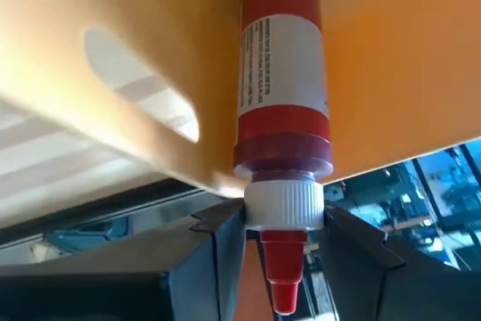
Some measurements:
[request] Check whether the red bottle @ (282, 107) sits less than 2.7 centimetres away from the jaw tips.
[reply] No.
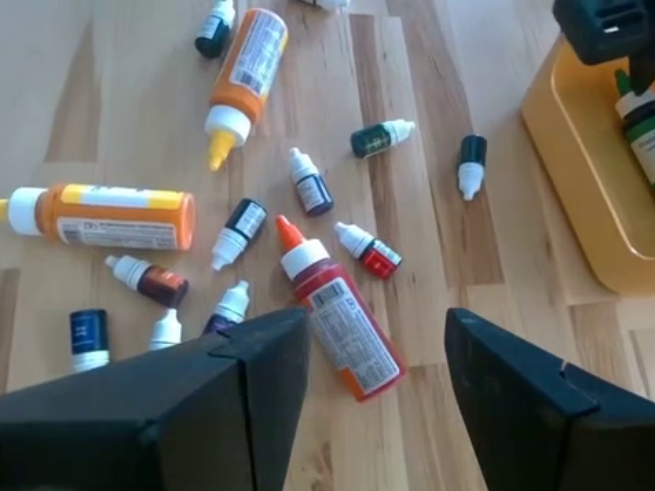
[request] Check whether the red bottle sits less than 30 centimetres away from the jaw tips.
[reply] Yes.
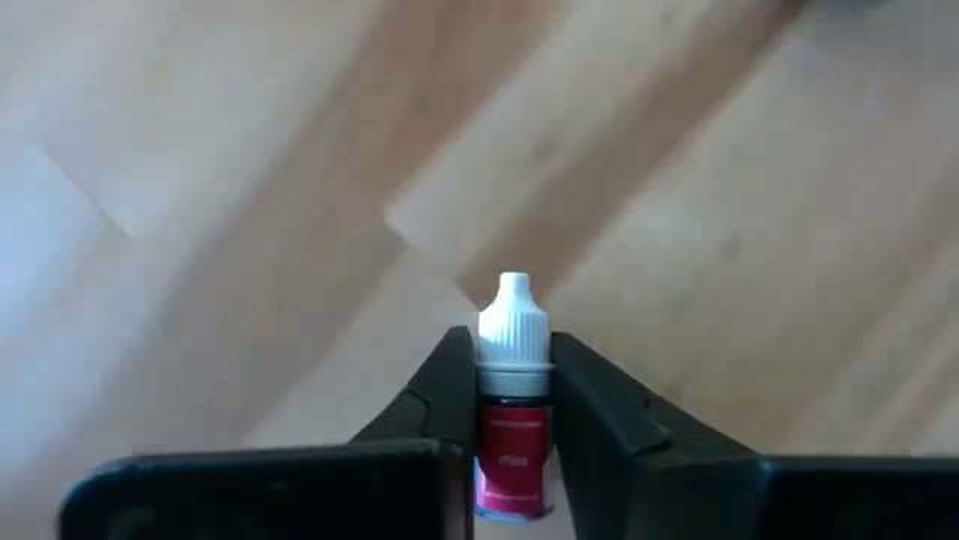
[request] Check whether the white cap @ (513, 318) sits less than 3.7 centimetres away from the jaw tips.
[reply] Yes.
